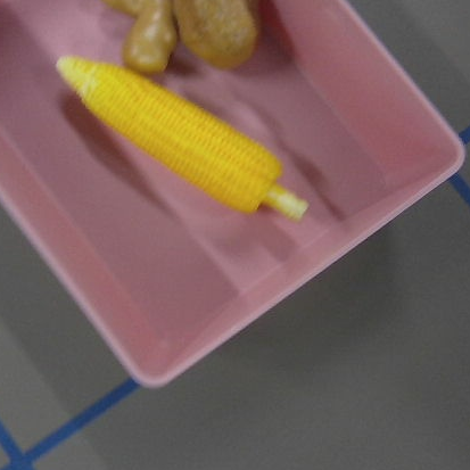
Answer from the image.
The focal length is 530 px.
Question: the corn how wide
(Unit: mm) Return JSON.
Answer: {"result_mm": 49}

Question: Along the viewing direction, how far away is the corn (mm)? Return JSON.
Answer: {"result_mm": 374}

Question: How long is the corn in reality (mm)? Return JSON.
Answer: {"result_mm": 206}

